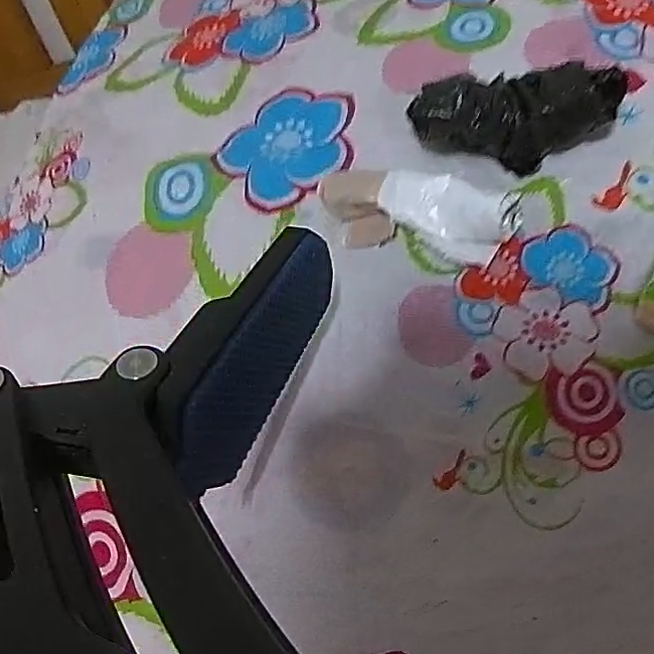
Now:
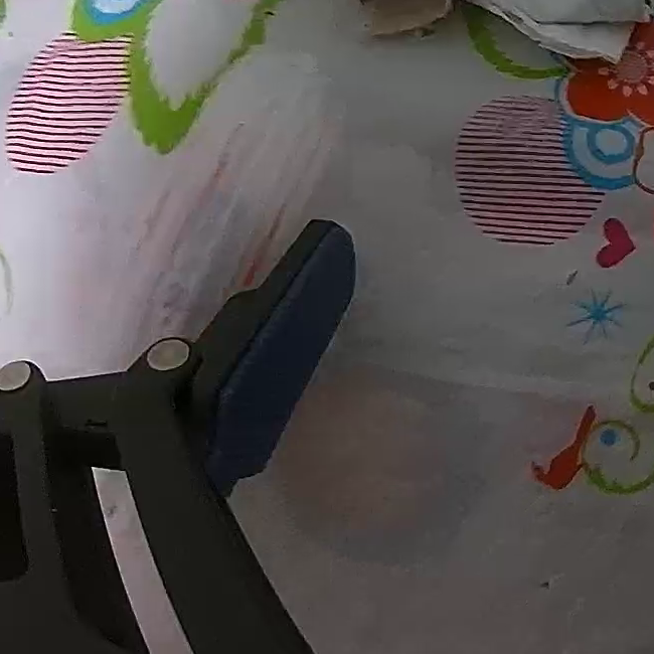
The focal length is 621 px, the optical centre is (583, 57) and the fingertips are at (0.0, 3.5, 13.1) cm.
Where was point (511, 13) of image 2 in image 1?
[430, 235]
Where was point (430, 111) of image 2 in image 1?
[383, 292]
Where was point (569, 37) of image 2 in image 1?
[464, 250]
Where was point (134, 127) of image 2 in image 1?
[202, 293]
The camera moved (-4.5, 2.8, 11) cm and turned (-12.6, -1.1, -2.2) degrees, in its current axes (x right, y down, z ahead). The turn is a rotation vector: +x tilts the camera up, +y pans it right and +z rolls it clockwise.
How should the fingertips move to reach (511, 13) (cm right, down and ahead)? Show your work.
Same point in image 1: (430, 235)
Lens distortion: too large to triangulate
Depth ≈ 15.3 cm
Right of the camera = (x - centre x) × depth / focal length = (511 - 583) × 15.3 / 621 = -1.8 cm
Down from the camera = (y - centre y) × depth / focal length = (13 - 57) × 15.3 / 621 = -1.1 cm
From the fingertips = (right, down, depth) - fingertips = (-1.8, -1.1, 15.3) - (0.0, 3.5, 13.1) = (-1.8, -4.6, 2.2) cm
Is that point where the fingertips would close? no
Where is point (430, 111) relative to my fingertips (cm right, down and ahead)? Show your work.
Same point in image 1: (383, 292)
Lens distortion: too large to triangulate
Depth ≈ 14.6 cm
Right of the camera = (x - centre x) × depth / focal length = (430 - 583) × 14.6 / 621 = -3.6 cm
Down from the camera = (y - centre y) × depth / focal length = (111 - 57) × 14.6 / 621 = 1.3 cm
From the fingertips = (right, down, depth) - fingertips = (-3.6, 1.3, 14.6) - (0.0, 3.5, 13.1) = (-3.6, -2.2, 1.5) cm
Is that point where the fingertips would close? no
